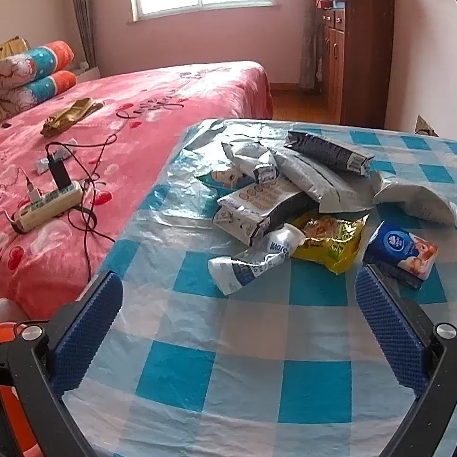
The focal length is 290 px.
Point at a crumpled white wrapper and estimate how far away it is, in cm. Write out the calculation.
Pixel: (251, 264)
Opposite edges: (213, 280), (304, 237)
Apparent size = sqrt((304 - 213)^2 + (280 - 237)^2) = 101 px
Real size: about 9.4 cm
Depth = focal length * real size / apparent size = 290 * 9.4 / 101 = 27.0 cm
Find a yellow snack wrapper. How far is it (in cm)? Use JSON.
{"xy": [329, 239], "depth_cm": 26.9}
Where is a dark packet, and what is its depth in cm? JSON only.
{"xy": [329, 153], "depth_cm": 39.2}
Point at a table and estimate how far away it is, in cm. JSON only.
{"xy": [289, 377], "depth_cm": 19.3}
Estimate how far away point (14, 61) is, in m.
1.355
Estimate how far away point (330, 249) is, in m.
0.262
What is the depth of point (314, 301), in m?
0.251
